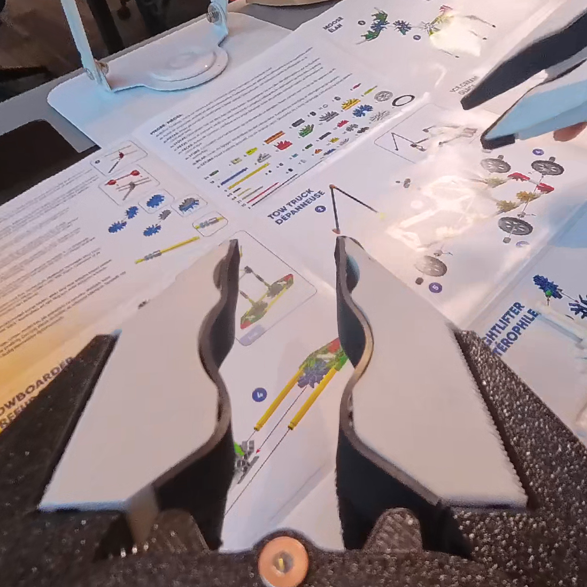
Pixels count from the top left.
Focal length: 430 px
Is the point at x=502, y=163 less than 200 millimeters away from where the picture was taken?
No.
Give me the range from the camera to the point at x=155, y=375. I need it in millimeters.
About 84 millimeters.
Camera-to-point at x=496, y=519 range, in millimeters?
About 61 millimeters.
Which sits in front relative to the camera, the point at x=19, y=254 or the point at x=335, y=335?
The point at x=335, y=335.
How far off is the point at x=373, y=497 from whoever took this picture, in millimeters?
About 73 millimeters.
depth from camera for the point at x=125, y=418
I need it in millimeters.
About 75 millimeters.
Next, the distance between the point at x=125, y=418 and the point at x=373, y=497. I need it in millimeters.
About 45 millimeters.
Length of the straight line joining the point at x=19, y=254 and the point at x=502, y=163, in millimeters?
About 314 millimeters.
